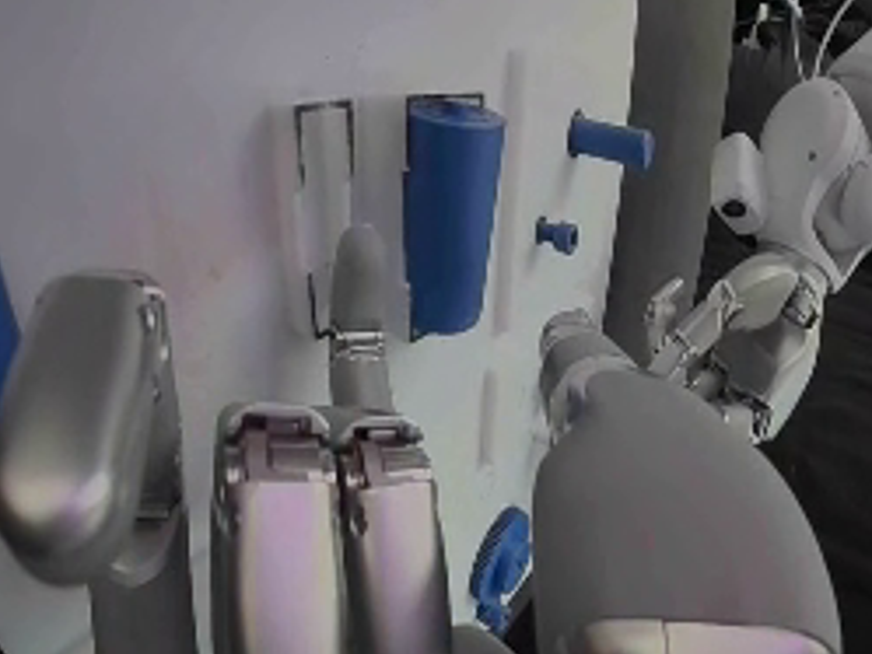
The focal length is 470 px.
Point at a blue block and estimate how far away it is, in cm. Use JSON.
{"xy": [450, 211], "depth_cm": 14.2}
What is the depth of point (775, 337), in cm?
27.2
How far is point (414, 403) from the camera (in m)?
0.201
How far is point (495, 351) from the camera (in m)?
0.238
